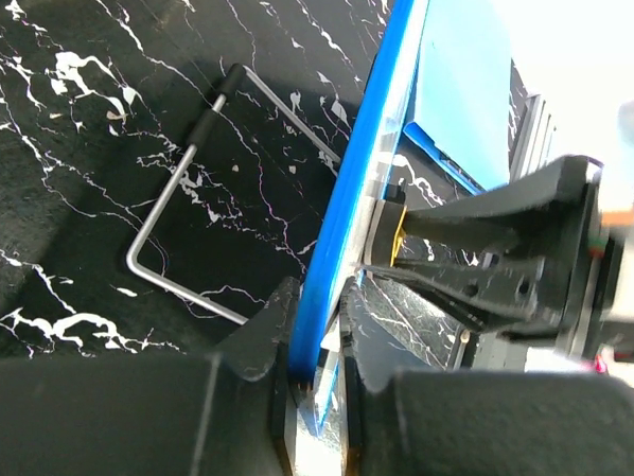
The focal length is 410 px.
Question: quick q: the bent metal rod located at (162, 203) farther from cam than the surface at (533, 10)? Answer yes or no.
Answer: No.

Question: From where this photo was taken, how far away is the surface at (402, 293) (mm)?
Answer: 376 millimetres.

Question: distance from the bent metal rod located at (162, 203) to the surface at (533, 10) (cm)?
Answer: 68.2 centimetres.

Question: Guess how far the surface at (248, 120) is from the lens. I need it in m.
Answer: 0.281 metres.

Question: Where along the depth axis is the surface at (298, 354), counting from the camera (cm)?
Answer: 10.1 centimetres.

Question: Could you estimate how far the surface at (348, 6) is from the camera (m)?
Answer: 0.374 metres.

